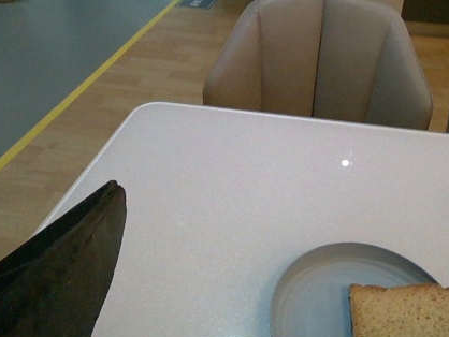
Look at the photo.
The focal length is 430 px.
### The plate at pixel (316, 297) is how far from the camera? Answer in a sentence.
The distance from the camera to the plate at pixel (316, 297) is 47.1 centimetres.

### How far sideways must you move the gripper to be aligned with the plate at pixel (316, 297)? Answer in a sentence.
The lateral move that lines the hand up with the plate at pixel (316, 297) is 5.3 centimetres to the right.

